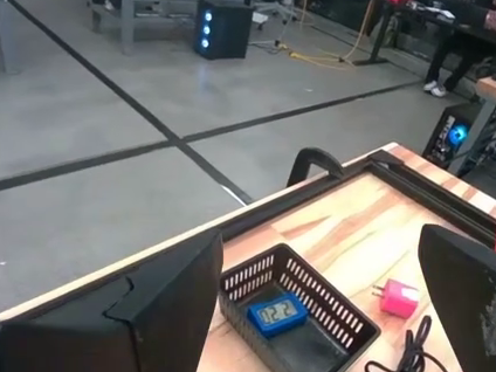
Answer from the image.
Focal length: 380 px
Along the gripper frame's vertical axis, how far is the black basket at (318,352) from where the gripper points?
down by 26.4 centimeters

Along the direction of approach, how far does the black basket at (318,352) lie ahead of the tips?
about 22.6 centimeters

